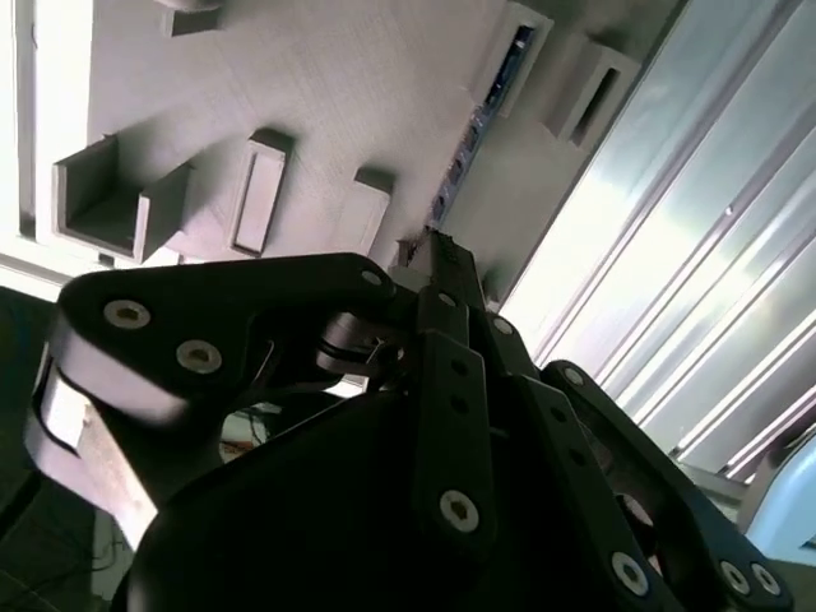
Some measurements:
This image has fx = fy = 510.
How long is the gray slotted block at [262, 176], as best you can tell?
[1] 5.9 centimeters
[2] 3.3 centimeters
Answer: [1] 5.9 centimeters
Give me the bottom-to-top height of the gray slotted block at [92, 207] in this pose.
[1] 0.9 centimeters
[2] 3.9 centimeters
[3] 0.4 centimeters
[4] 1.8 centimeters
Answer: [2] 3.9 centimeters
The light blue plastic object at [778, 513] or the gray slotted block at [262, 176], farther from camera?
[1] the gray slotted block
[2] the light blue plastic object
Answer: [2] the light blue plastic object
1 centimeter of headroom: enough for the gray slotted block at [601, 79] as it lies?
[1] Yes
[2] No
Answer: [2] No
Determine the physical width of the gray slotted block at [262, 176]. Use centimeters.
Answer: 1.8 centimeters
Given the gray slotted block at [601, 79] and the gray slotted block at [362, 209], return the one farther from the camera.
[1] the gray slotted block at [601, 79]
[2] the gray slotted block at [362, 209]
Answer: [2] the gray slotted block at [362, 209]
